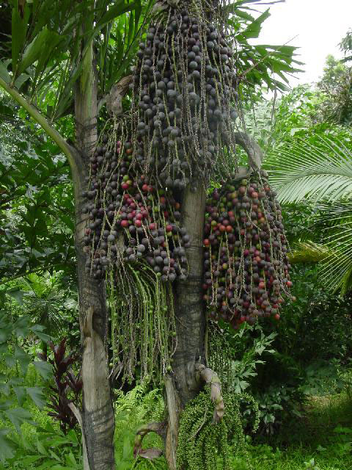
- Measure the hanging fruit bunch at (244, 252) for me, longest side.
1. 0.15 metres 2. 0.38 metres 3. 0.61 metres 4. 0.23 metres
- 3
- Let's figure out how wide the hanging fruit bunch at (244, 252) is.
1. 0.17 metres 2. 0.36 metres
- 2
- how wide the palm tree trunk at (187, 322) is?
1. 0.06 metres 2. 0.13 metres
- 2
- Check whether the width of the cluster of palm fruit at (182, 99) is under 0.6 metres.
1. Yes 2. No
- 1
